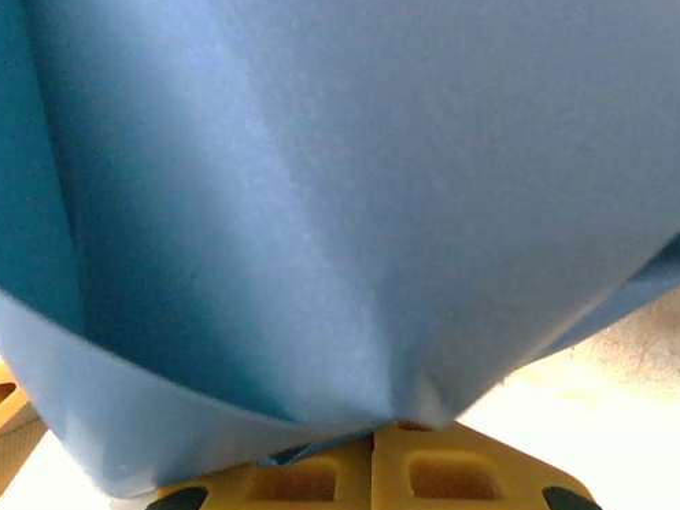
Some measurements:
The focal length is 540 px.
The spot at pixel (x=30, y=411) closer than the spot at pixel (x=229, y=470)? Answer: No.
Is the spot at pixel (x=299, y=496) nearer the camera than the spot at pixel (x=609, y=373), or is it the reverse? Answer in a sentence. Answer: The spot at pixel (x=299, y=496) is nearer the lens.
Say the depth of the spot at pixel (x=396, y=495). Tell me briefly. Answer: 6 centimeters.
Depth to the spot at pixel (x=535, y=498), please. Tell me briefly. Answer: Maybe 6 centimeters.
